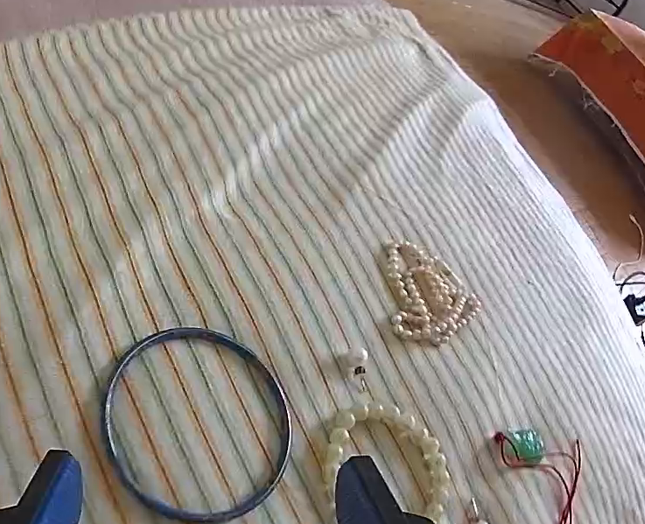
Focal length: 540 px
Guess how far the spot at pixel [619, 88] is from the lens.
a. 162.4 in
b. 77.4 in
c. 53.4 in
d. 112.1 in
c
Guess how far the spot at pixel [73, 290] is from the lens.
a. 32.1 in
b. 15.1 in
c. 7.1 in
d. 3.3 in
c
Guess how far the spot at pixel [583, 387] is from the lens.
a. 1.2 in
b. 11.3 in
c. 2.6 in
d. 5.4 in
b
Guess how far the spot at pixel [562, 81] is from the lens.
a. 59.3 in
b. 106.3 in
a
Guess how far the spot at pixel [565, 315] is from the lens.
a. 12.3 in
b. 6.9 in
a
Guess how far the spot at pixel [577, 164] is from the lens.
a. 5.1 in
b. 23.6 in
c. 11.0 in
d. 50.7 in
d
